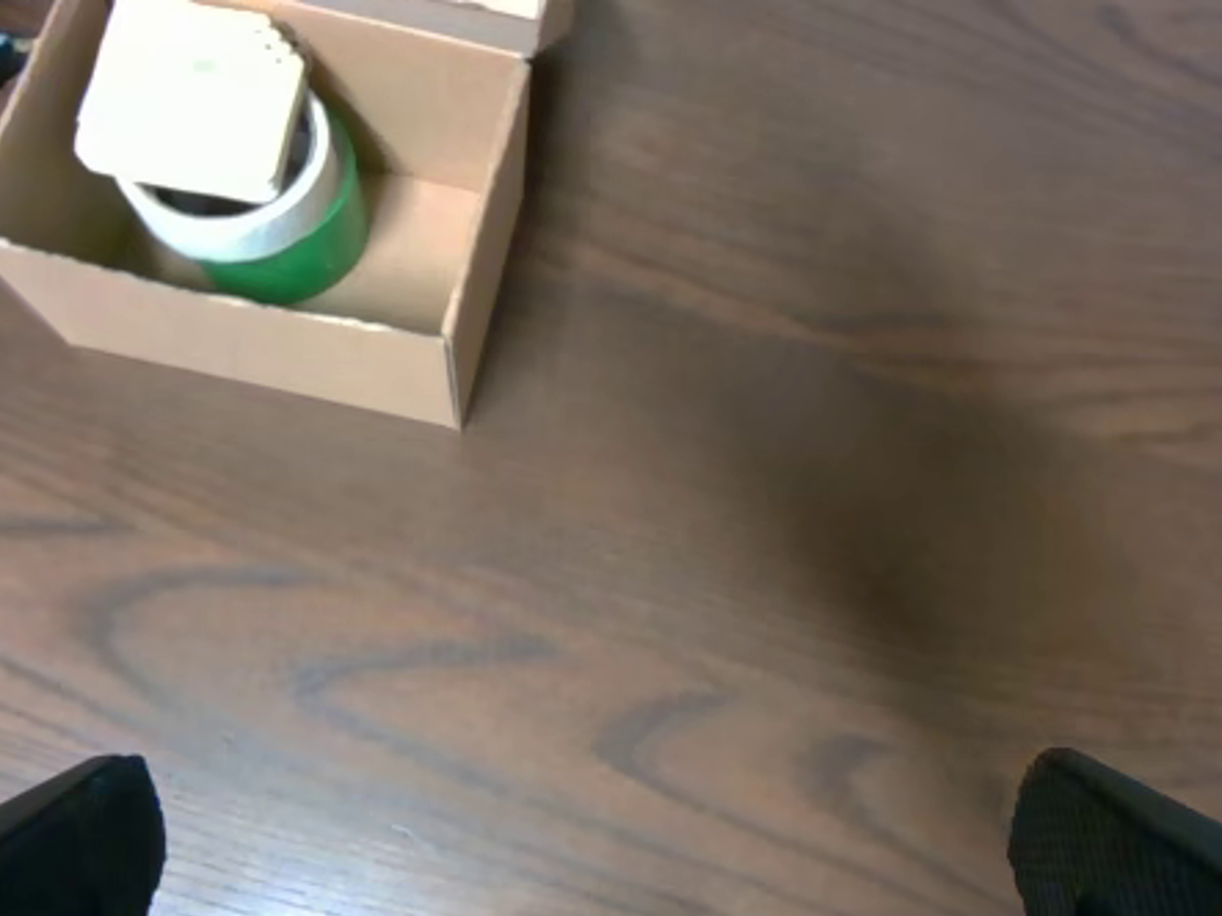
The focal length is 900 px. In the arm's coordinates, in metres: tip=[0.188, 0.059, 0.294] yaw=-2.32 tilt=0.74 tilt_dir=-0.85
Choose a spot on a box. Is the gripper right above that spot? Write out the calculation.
Box: at (373, 346)
Going straight down, the gripper lands at: (523, 790)
Gap right in the picture ≈ -0.062 m
Gap up in the picture ≈ 0.162 m
Picture right, in the arm's axes = (cos(yaw), sin(yaw)) = (cos(-2.32), sin(-2.32)) = (-0.681, -0.732)
Picture up, in the arm's axes = (-sin(yaw), cos(yaw)) = (0.732, -0.681)
Move = gap right × picture right + gap up × picture up = -0.062 × (-0.681, -0.732) + 0.162 × (0.732, -0.681) = (0.161, -0.065) m
Target = tip + move = (0.188, 0.059) + (0.161, -0.065) = (0.349, -0.006) m
Distance to move = √(0.161² + (-0.065)²) = 0.174 m
Lined up (within 0.02 m)? 0.174 ≥ 0.02, so no
